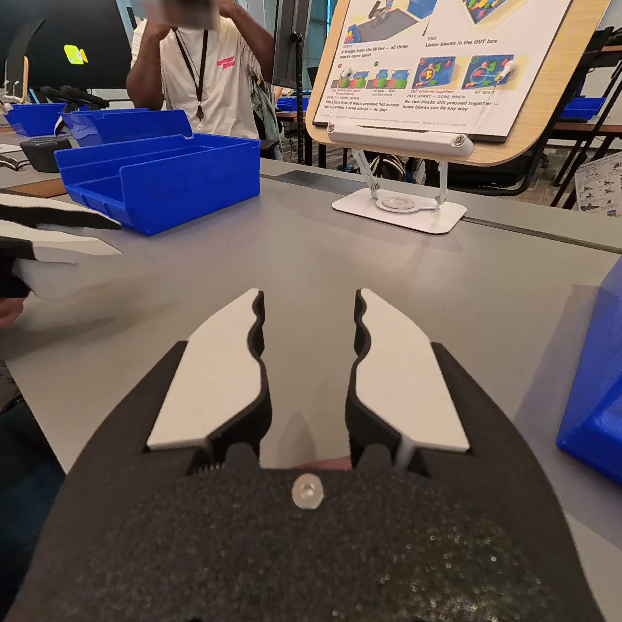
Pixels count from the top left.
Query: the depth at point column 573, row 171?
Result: 1.519 meters.
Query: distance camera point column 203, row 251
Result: 0.382 meters.
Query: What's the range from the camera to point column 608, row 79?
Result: 3.222 meters.
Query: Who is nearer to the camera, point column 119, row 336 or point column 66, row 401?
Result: Point column 66, row 401.
